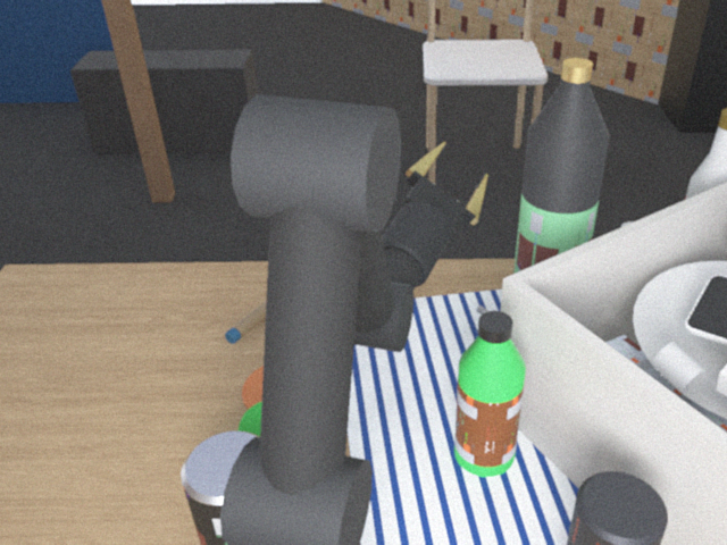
Is the marker @ 245,324 nearer to the camera than the cylinder @ 678,367, or the other way round?
A) the cylinder B) the marker
A)
Compared with the spot at pixel 484,466, is the spot at pixel 349,348 farther from the camera?
A) No B) Yes
A)
The spot at pixel 300,100: more than 20 centimeters from the lens or not?
A) No B) Yes
B)
Checking: how far is the spot at pixel 581,417 from the spot at pixel 484,466?
A) 22 centimeters B) 8 centimeters C) 11 centimeters D) 15 centimeters
C)
If you measured from the camera, would the spot at pixel 19,433 or the spot at pixel 152,189 be closer?
A) the spot at pixel 19,433 B) the spot at pixel 152,189
A)
quick check: the spot at pixel 141,390 or the spot at pixel 581,417 closer to cam?
A) the spot at pixel 141,390 B) the spot at pixel 581,417
B)
